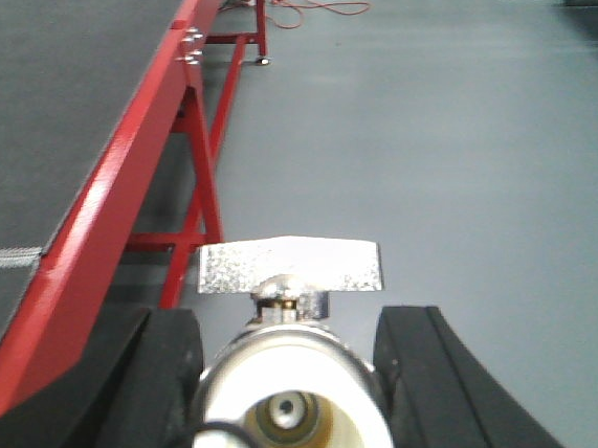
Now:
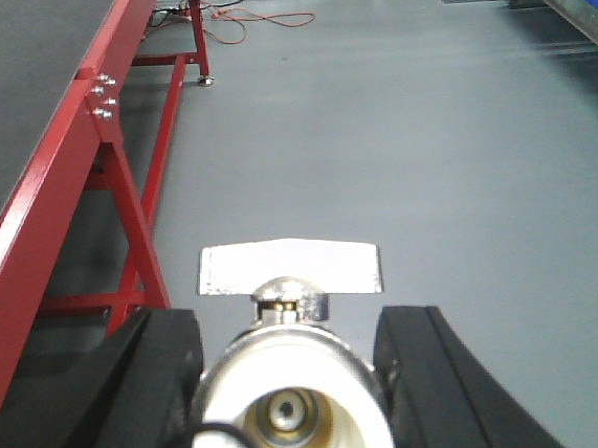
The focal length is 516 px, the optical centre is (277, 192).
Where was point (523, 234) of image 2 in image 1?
[560, 214]
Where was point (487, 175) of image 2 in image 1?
[529, 159]
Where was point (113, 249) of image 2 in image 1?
[175, 201]
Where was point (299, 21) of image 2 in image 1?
[354, 10]
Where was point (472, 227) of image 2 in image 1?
[511, 204]
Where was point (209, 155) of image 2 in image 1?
[264, 126]
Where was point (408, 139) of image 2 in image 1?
[454, 122]
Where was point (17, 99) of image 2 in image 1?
[124, 42]
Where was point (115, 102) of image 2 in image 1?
[200, 53]
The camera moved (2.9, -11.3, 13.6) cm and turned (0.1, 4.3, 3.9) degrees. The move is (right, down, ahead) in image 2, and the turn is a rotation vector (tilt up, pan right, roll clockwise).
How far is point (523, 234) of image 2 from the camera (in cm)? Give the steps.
Same point in image 1: (560, 214)
Lens distortion: small
With the camera's turn undone = (560, 214) rotated by (-0.1, -4.3, -3.9) degrees = (512, 197)
Shift in y = 197 − 234 = -37 px
Pixels from centre = 197 − 192 = 5 px
Depth = (focal length × move down − pixels from centre × move ahead) / shift = (516 × (-11.3) − 5 × 13.6) / (-37) = (-5830.8 − 68) / (-37) = -5898.8 / (-37) = 159.4 cm
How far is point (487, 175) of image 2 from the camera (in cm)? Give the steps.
Same point in image 1: (529, 159)
Lens distortion: small
With the camera's turn undone = (529, 159) rotated by (-0.1, -4.3, -3.9) degrees = (480, 146)
Shift in y = 146 − 175 = -29 px
Pixels from centre = 146 − 192 = -46 px
Depth = (focal length × move down − pixels from centre × move ahead) / shift = (516 × (-11.3) − (-46) × 13.6) / (-29) = (-5830.8 − (-625.6)) / (-29) = -5205.2 / (-29) = 179.5 cm
